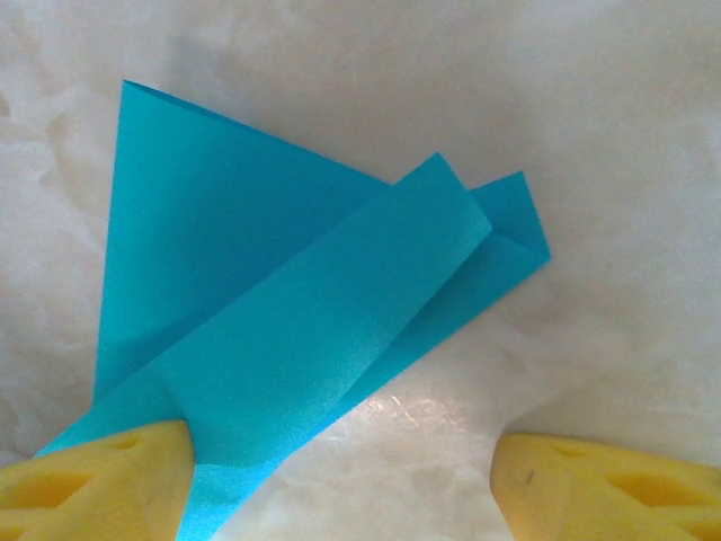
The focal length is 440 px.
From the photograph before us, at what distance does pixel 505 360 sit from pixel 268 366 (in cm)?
4.5

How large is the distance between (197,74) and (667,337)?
3.86 inches

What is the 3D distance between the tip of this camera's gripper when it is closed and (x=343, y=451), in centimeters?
1.1

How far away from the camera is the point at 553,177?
7.2 centimetres

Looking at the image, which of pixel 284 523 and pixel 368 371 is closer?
pixel 368 371

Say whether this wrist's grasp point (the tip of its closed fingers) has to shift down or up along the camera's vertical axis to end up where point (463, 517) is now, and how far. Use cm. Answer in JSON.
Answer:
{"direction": "down", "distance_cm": 1.8}

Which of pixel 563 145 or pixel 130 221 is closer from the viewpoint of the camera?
pixel 563 145

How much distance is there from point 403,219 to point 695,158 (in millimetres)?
44

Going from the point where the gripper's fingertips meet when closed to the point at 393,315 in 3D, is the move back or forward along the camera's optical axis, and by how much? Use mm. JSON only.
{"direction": "back", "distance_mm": 18}

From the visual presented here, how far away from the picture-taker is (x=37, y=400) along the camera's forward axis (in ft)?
0.45

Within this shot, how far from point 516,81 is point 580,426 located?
62 mm

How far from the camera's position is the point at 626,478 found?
0.225ft

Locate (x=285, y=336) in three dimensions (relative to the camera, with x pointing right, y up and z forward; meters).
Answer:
(-0.014, -0.011, 0.082)

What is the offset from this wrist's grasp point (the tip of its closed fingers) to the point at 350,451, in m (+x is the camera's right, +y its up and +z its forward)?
(-0.003, -0.005, 0.008)

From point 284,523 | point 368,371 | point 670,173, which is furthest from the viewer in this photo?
point 284,523

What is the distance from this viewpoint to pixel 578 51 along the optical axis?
6.6cm

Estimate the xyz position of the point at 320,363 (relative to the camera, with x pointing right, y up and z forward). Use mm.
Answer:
(-7, -16, 81)

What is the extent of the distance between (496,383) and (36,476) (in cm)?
7.9

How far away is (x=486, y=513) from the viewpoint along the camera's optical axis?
0.308ft

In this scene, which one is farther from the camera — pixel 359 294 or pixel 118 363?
pixel 118 363

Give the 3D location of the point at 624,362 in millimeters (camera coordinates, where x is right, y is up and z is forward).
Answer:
(46, -15, 76)

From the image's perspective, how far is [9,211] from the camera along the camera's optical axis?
116 millimetres

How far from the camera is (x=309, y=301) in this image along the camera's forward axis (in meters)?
0.08

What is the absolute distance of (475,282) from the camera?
0.08m

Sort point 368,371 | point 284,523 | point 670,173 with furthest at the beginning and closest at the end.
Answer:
point 284,523
point 368,371
point 670,173

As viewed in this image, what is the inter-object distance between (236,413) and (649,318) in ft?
0.25

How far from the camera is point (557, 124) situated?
0.07 meters
